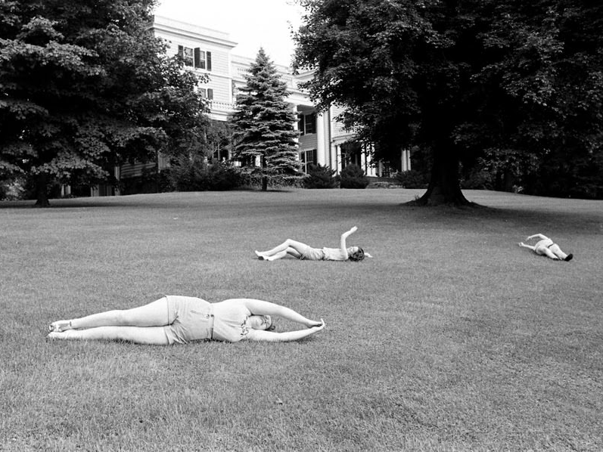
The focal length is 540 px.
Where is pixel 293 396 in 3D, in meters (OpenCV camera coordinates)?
(-0.06, 1.26, 3.96)

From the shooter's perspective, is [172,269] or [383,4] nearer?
[172,269]

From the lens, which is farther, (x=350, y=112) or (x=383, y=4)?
(x=350, y=112)

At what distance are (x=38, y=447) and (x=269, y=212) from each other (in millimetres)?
16553

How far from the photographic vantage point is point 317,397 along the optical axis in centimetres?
396

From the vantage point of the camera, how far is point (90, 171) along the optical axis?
20.1 metres

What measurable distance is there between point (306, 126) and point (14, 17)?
3200cm

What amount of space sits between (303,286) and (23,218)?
12263mm

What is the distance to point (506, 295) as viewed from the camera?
7784 mm

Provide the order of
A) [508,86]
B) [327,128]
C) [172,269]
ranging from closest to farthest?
1. [172,269]
2. [508,86]
3. [327,128]

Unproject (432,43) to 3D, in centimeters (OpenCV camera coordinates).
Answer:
(382, -533, 1568)

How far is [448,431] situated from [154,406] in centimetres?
199

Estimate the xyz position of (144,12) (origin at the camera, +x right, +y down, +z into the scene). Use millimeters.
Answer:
(-7272, -9879, 24813)

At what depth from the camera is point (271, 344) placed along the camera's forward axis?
16.8 ft

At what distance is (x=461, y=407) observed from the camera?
389 cm

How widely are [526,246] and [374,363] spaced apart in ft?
28.5

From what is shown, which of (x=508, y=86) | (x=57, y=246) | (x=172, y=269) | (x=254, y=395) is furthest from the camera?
(x=508, y=86)

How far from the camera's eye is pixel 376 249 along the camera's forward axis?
11.8 meters

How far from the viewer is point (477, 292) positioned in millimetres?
7861

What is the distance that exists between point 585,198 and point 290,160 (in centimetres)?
2089

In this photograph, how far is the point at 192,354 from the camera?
4.73 meters

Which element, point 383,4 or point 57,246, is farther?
point 383,4

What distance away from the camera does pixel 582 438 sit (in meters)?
3.54
